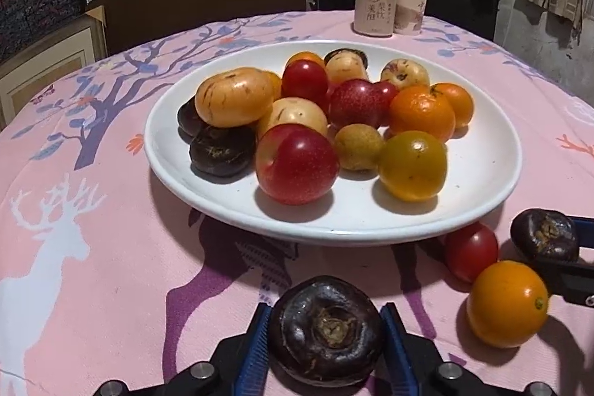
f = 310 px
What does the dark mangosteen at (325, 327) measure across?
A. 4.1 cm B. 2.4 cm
A
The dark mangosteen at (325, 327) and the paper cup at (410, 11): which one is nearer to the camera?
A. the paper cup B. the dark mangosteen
B
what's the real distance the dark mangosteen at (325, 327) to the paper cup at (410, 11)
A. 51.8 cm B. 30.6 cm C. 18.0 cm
A
